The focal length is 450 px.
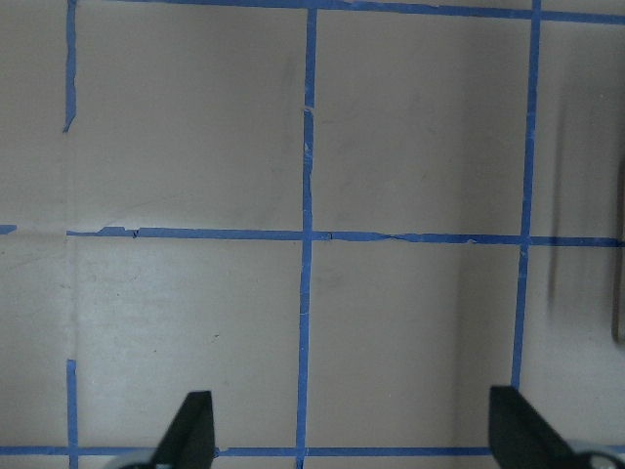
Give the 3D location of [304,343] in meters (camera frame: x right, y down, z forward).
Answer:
(-0.015, 0.121, 0.487)

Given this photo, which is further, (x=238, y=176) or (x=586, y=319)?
(x=586, y=319)

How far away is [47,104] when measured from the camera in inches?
17.90

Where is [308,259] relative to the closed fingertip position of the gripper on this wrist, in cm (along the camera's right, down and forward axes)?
(-2.2, -3.0, 32.1)

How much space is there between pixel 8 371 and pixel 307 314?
321mm

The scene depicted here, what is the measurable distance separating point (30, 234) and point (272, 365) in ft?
0.939

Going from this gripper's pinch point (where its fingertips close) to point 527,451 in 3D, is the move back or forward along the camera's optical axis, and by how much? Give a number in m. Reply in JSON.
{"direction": "back", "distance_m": 0.041}

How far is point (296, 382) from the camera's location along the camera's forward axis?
0.490 metres

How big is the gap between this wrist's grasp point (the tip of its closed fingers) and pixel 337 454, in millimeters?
387

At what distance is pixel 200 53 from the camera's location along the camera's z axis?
0.459 metres

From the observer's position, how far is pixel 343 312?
48.6 cm

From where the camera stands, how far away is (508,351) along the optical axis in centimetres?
49.9

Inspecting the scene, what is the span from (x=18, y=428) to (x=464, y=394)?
1.588ft

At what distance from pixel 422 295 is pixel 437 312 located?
25 mm

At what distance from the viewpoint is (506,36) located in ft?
1.549

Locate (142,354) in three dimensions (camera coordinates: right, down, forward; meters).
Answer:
(-0.187, 0.130, 0.479)

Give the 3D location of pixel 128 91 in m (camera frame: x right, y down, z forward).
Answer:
(-0.193, -0.142, 0.458)

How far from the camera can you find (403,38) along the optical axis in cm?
46.7

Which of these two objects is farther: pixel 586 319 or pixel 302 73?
pixel 586 319

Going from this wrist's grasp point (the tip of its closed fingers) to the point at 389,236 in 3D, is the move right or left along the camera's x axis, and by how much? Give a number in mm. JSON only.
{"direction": "right", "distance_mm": 65}

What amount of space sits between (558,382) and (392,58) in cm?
40.0

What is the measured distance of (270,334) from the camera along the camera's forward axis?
484mm

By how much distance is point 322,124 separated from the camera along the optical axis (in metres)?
0.470

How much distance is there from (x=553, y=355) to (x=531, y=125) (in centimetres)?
25.4
